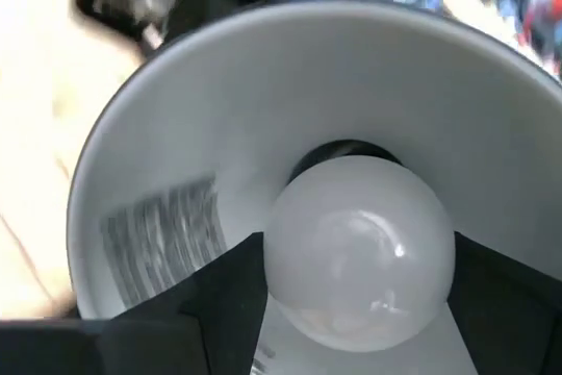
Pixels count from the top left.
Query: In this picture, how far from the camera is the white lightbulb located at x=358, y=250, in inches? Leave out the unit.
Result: 3.3
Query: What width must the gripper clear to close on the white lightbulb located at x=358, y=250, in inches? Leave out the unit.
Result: 2.0
